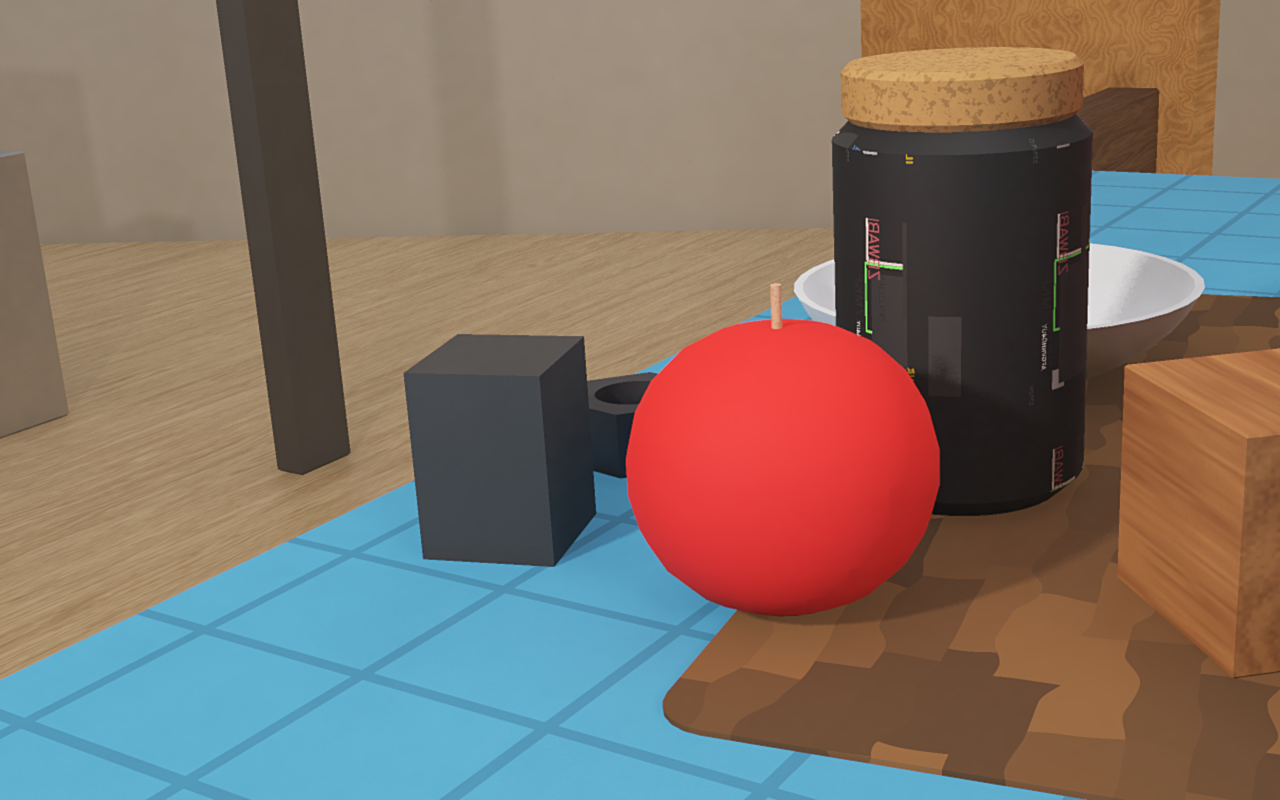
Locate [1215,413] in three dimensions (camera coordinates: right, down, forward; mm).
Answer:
(122, 3, 339)

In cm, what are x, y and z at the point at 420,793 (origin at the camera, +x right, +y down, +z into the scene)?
(-4.4, 7.8, 31.9)

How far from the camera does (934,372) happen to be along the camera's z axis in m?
0.421

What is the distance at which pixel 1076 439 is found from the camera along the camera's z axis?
0.439 m

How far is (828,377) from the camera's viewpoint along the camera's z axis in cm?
35.5

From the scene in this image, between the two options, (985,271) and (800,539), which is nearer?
(800,539)

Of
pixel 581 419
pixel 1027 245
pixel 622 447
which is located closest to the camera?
pixel 1027 245

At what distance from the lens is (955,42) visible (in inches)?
96.79

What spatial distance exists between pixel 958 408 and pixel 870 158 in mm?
69

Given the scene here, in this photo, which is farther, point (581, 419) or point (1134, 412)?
point (581, 419)

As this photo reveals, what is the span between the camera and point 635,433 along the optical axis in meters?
0.374

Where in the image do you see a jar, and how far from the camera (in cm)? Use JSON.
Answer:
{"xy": [973, 256], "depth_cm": 40.9}

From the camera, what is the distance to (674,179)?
401.4cm

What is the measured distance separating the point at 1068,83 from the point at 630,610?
0.174 meters

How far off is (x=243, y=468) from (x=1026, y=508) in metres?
2.175

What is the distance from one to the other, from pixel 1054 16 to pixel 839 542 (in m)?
2.173

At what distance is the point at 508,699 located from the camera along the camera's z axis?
13.95 inches

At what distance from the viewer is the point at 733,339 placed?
370 millimetres
